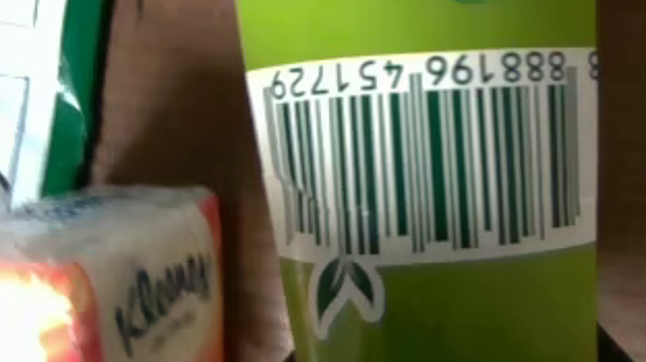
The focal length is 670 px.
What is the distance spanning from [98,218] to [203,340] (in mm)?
28

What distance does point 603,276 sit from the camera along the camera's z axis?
0.382 feet

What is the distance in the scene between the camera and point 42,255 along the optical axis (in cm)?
8.7

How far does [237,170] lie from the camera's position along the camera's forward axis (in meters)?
0.131

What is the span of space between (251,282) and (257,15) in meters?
0.074

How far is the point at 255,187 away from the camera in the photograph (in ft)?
0.428

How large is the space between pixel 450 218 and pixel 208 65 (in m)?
0.077

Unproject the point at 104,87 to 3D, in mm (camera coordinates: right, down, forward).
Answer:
(-40, -18, 135)

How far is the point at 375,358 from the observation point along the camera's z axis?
0.068 meters

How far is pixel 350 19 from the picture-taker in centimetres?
6.4

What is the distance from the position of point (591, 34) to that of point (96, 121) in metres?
0.099

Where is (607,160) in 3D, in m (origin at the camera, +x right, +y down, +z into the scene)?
(0.051, -0.004, 0.114)

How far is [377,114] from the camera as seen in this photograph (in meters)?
0.065

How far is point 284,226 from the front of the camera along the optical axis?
72 millimetres

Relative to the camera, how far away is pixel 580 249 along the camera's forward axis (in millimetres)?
67

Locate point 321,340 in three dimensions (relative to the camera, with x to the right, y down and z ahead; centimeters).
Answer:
(0.0, 1.6, 7.1)

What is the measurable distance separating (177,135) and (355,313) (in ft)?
0.244

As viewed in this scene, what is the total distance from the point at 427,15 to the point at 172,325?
6.6cm

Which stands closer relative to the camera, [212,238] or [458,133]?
[458,133]

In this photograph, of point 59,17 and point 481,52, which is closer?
point 481,52
